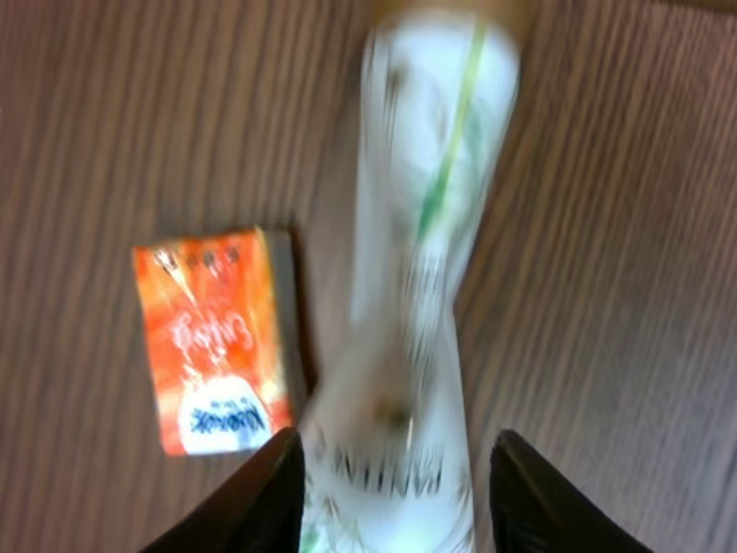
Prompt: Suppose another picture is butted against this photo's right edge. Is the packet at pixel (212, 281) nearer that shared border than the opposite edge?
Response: no

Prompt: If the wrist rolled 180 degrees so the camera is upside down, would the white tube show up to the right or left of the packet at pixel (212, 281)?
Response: left

